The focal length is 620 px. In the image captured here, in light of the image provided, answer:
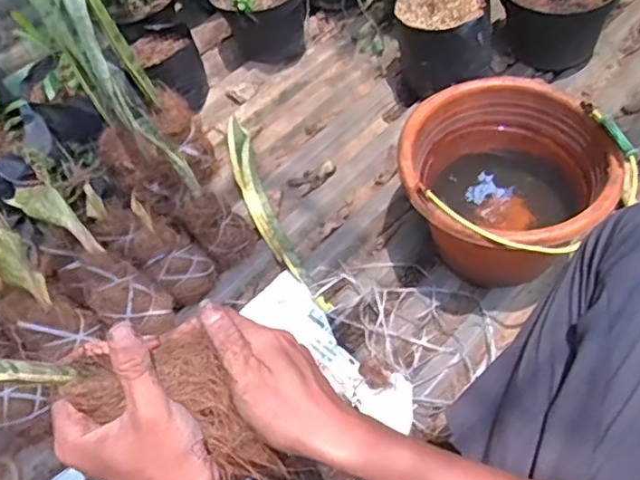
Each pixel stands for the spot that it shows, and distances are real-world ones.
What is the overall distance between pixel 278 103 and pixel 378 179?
0.870 ft

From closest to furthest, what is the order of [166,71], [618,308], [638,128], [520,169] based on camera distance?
[618,308] < [520,169] < [638,128] < [166,71]

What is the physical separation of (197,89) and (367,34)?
34.0 centimetres

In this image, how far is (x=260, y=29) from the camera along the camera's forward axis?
1.203m

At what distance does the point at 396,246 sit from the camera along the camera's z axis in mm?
942

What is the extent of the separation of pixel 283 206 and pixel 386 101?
0.956 ft

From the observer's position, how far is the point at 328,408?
1.355 ft

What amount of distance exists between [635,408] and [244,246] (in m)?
0.616

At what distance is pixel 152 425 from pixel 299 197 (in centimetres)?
67.9

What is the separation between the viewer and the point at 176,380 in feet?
1.327

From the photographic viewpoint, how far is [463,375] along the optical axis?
0.798 m

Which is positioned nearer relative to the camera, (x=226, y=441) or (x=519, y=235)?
(x=226, y=441)

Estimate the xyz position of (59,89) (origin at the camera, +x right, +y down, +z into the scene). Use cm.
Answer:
(-40.2, -23.4, 103.5)

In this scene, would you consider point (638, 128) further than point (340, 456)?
Yes

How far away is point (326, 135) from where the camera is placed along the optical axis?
1.112 meters

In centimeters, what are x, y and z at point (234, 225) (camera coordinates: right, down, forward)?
(-12.2, -2.1, 92.6)

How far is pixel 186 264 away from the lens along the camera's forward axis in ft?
2.946

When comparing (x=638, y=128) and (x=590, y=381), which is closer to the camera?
(x=590, y=381)

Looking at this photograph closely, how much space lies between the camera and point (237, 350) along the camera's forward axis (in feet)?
1.361

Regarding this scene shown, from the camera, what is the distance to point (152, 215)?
90.2cm

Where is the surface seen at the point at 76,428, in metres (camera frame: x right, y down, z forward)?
(-0.147, 0.115, 0.396)

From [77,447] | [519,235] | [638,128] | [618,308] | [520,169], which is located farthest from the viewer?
[638,128]

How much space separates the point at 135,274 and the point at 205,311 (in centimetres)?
47.8
